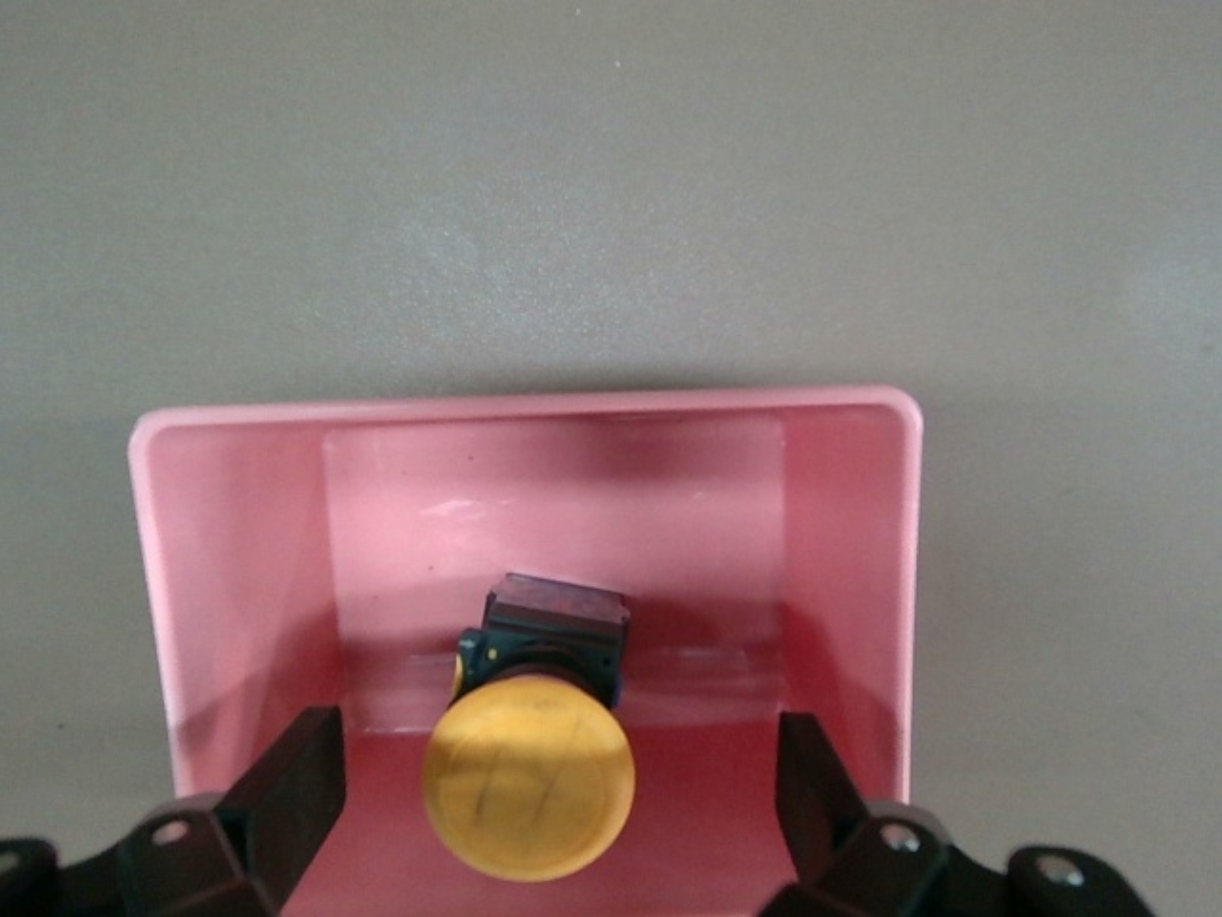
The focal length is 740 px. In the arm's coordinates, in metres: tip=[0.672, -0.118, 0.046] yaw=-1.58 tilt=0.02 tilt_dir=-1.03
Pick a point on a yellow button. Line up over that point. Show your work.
Yellow button: at (529, 780)
Where the gripper would land: (567, 730)
Offset right in the picture: about -0.005 m
Offset up in the picture: about 0.007 m, ignoring height (the point only appears below the landing spot because of the viewpoint)
Picture right, in the arm's axes = (cos(yaw), sin(yaw)) = (cos(-1.58), sin(-1.58)) = (-0.009, -1.000)
Picture up, in the arm's axes = (-sin(yaw), cos(yaw)) = (1.000, -0.009)
Move = offset right * picture right + offset up * picture up = -0.005 * (-0.009, -1.000) + 0.007 * (1.000, -0.009) = (0.007, 0.005) m
Goal = tip + move = (0.672, -0.118) + (0.007, 0.005) = (0.679, -0.113) m
Distance to move = sqrt(0.007^2 + 0.005^2) = 0.009 m
Lined up before the move (within 0.02 m)? 0.009 < 0.02, so yes
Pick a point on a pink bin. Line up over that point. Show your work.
Pink bin: at (841, 535)
Where the gripper would land: (567, 730)
Offset right in the picture: about 0.064 m
Offset up in the picture: about 0.041 m
Picture right, in the arm's axes = (cos(yaw), sin(yaw)) = (cos(-1.58), sin(-1.58)) = (-0.009, -1.000)
Picture up, in the arm's axes = (-sin(yaw), cos(yaw)) = (1.000, -0.009)
Move = offset right * picture right + offset up * picture up = 0.064 * (-0.009, -1.000) + 0.041 * (1.000, -0.009) = (0.040, -0.064) m
Goal = tip + move = (0.672, -0.118) + (0.040, -0.064) = (0.712, -0.182) m
Distance to move = sqrt(0.040^2 + (-0.064)^2) = 0.075 m
Lined up before the move (within 0.02 m)? 0.075 >= 0.02, so no
